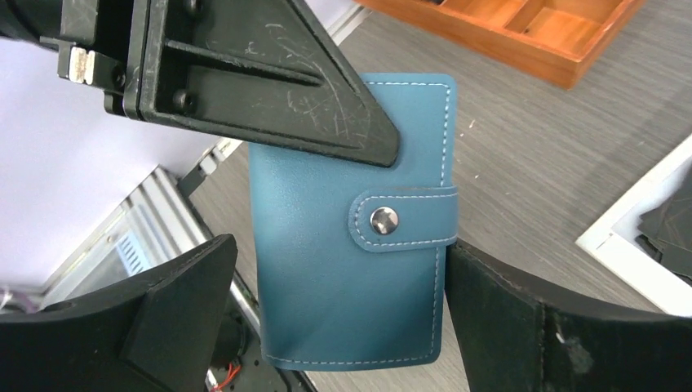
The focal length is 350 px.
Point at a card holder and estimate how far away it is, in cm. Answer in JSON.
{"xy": [354, 220], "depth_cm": 12.1}
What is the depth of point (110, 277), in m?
0.532
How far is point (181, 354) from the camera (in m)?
0.101
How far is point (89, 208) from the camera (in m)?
0.549
